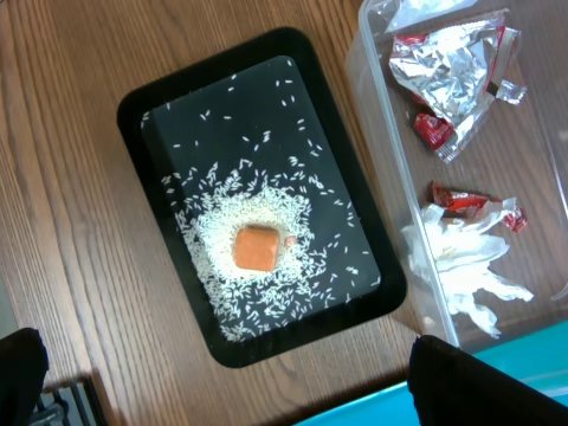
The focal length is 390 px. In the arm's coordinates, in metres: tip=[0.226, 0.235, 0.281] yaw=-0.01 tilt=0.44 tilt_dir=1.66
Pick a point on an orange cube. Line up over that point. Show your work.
Orange cube: at (257, 241)
Going straight down, the gripper lands at: (239, 246)
Gap right in the picture ≈ 0.016 m
Gap up in the picture ≈ 0.004 m
Picture right, in the arm's axes = (cos(yaw), sin(yaw)) = (cos(-0.01), sin(-0.01)) = (1.000, -0.010)
Picture up, in the arm's axes = (-sin(yaw), cos(yaw)) = (0.010, 1.000)
Move = gap right * picture right + gap up * picture up = 0.016 * (1.000, -0.010) + 0.004 * (0.010, 1.000) = (0.016, 0.004) m
Goal = tip + move = (0.226, 0.235) + (0.016, 0.004) = (0.242, 0.239) m
Distance to move = sqrt(0.016^2 + 0.004^2) = 0.016 m
Lined up before moving (within 0.02 m)? 0.016 < 0.02, so yes
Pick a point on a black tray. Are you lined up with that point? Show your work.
Black tray: at (283, 42)
Going straight down, the gripper lands at: (239, 246)
Gap right in the picture ≈ 0.039 m
Gap up in the picture ≈ 0.194 m
Picture right, in the arm's axes = (cos(yaw), sin(yaw)) = (cos(-0.01), sin(-0.01)) = (1.000, -0.010)
Picture up, in the arm's axes = (-sin(yaw), cos(yaw)) = (0.010, 1.000)
Move = gap right * picture right + gap up * picture up = 0.039 * (1.000, -0.010) + 0.194 * (0.010, 1.000) = (0.041, 0.194) m
Goal = tip + move = (0.226, 0.235) + (0.041, 0.194) = (0.267, 0.429) m
Distance to move = sqrt(0.041^2 + 0.194^2) = 0.198 m
Lined up (within 0.02 m)? 0.198 >= 0.02, so no
